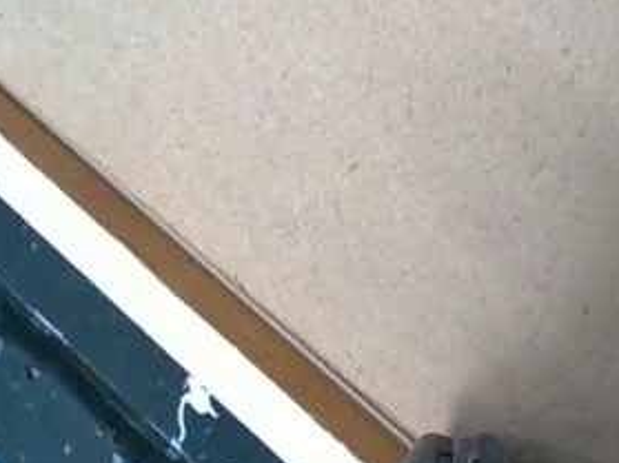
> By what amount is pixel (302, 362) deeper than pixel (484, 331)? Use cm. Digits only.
3.0
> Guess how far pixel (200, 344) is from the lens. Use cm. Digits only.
17.5
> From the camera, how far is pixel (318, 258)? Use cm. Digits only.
15.8
